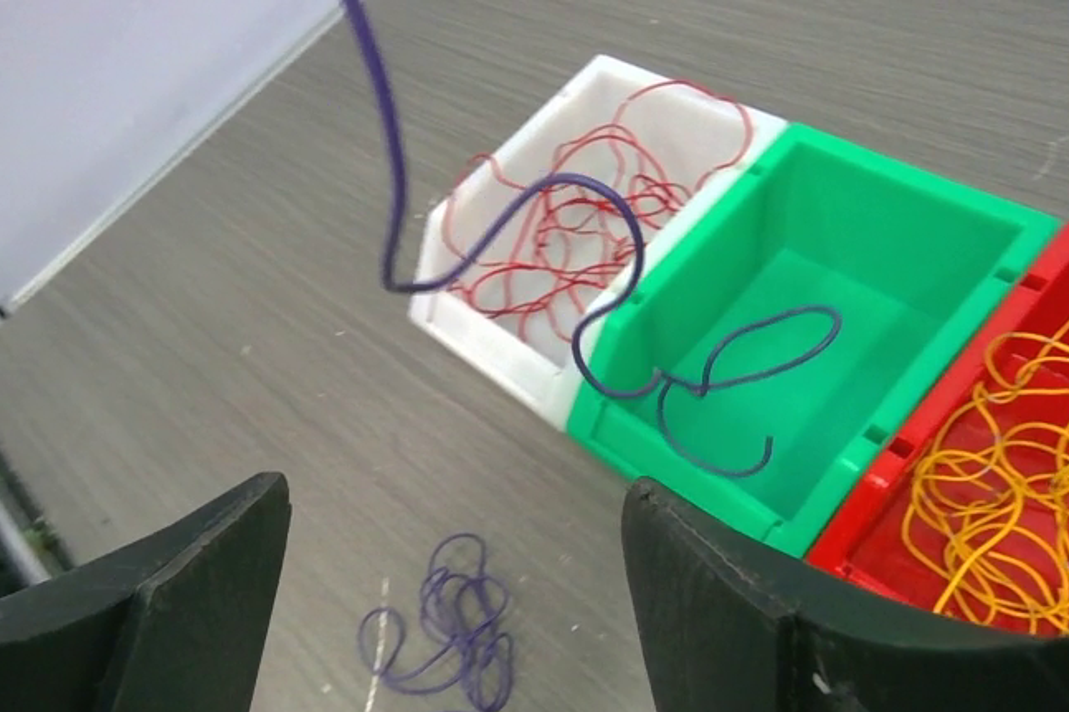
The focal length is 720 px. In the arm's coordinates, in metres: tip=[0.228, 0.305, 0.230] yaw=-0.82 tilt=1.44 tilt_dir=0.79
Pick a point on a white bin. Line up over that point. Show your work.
White bin: at (499, 357)
Going straight down, the gripper lands at: (587, 687)
Gap right in the image ≈ -0.025 m
Gap up in the image ≈ 0.158 m
Image right, in the arm's axes = (cos(yaw), sin(yaw)) = (cos(-0.82), sin(-0.82)) = (0.682, -0.731)
Image up, in the arm's axes = (-sin(yaw), cos(yaw)) = (0.731, 0.682)
Move = gap right · image right + gap up · image up = -0.025 · (0.682, -0.731) + 0.158 · (0.731, 0.682) = (0.098, 0.126) m
New position = tip + move = (0.228, 0.305) + (0.098, 0.126) = (0.326, 0.431) m
Distance to move = √(0.098² + 0.126²) = 0.160 m
Lined up before the move (within 0.02 m)? 0.160 ≥ 0.02, so no
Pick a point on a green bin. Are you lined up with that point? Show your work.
Green bin: at (927, 184)
Going straight down, the gripper lands at: (587, 687)
Gap right in the image ≈ 0.176 m
Gap up in the image ≈ 0.180 m
Image right, in the arm's axes = (cos(yaw), sin(yaw)) = (cos(-0.82), sin(-0.82)) = (0.682, -0.731)
Image up, in the arm's axes = (-sin(yaw), cos(yaw)) = (0.731, 0.682)
Move = gap right · image right + gap up · image up = 0.176 · (0.682, -0.731) + 0.180 · (0.731, 0.682) = (0.252, -0.006) m
New position = tip + move = (0.228, 0.305) + (0.252, -0.006) = (0.480, 0.299) m
Distance to move = √(0.252² + (-0.006)²) = 0.252 m
Lined up (within 0.02 m)? 0.252 ≥ 0.02, so no
